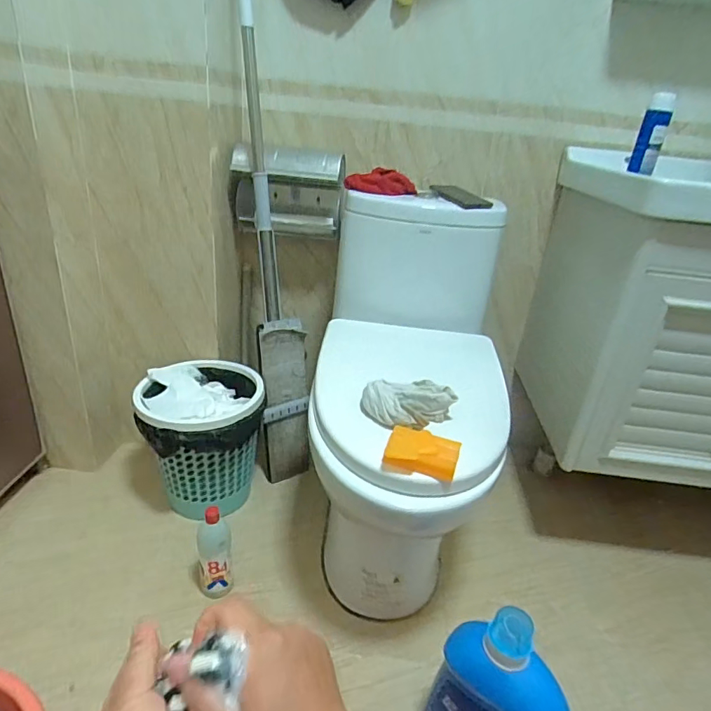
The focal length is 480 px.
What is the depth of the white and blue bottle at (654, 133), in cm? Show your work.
Opposite edges: (666, 92), (638, 174)
Physical size ≈ 16.1 cm
Size in pixels = √((666 - 638)² + (174 - 92)²) = 87 px
Distance = focal length × physical size / size in pixels = 480 × 16.1 / 87 = 88.8 cm
